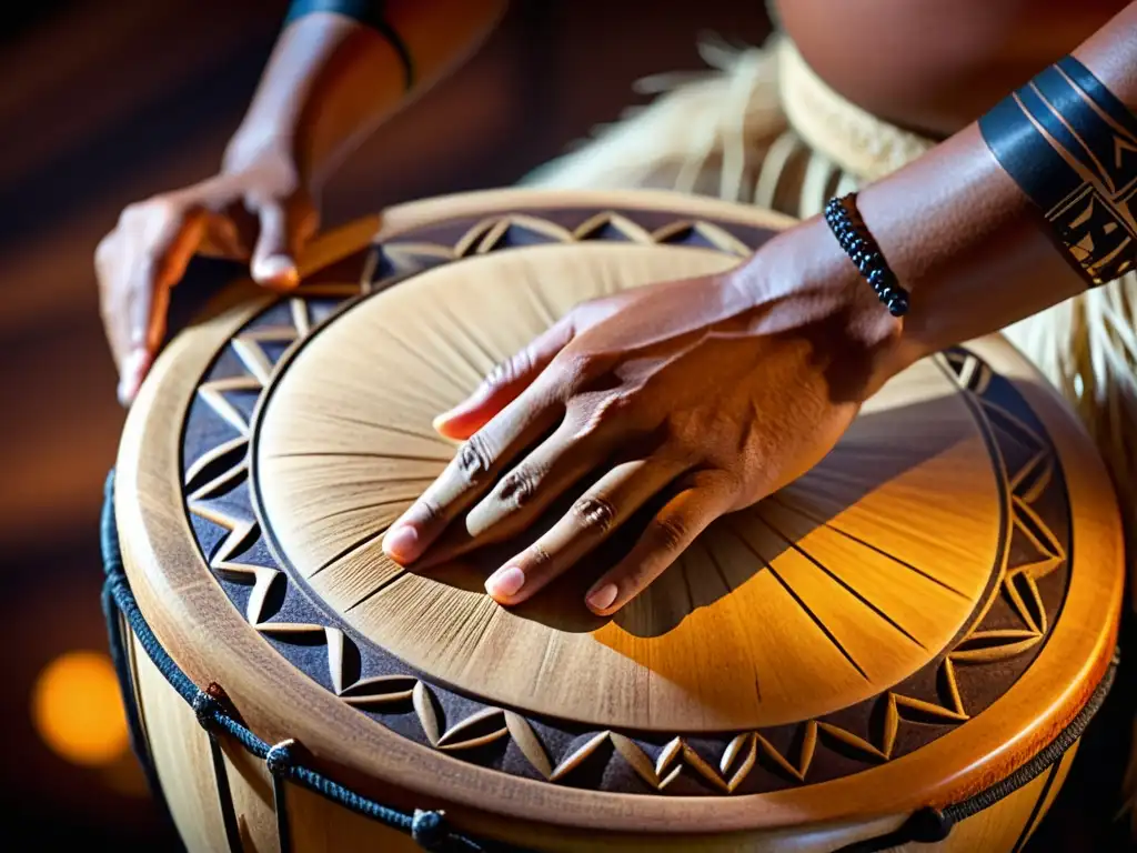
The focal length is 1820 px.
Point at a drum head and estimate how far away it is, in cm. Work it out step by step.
Position in the image: (711, 656)
Endpoints: (124, 459), (1106, 643)
Span in pixels = sqrt((1106 - 124)**2 + (643 - 459)**2) = 999 px
True span ~ 37.1 cm
Distance = focal length * true span / span in pixels = 1820 * 37.1 / 999 = 67.6 cm
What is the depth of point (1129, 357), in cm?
82.7
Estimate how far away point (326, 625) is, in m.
0.649
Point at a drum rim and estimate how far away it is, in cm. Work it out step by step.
Position in the image: (579, 803)
Endpoints: (122, 537), (1097, 680)
Span in pixels = sqrt((1097 - 122)**2 + (680 - 537)**2) = 985 px
True span ~ 34.9 cm
Distance = focal length * true span / span in pixels = 1820 * 34.9 / 985 = 64.5 cm
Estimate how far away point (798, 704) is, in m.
0.639
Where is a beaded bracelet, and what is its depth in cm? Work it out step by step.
Position in the image: (865, 252)
Endpoints: (832, 198), (903, 315)
Span in pixels = sqrt((903 - 832)**2 + (315 - 198)**2) = 137 px
True span ~ 5.3 cm
Distance = focal length * true span / span in pixels = 1820 * 5.3 / 137 = 70.4 cm
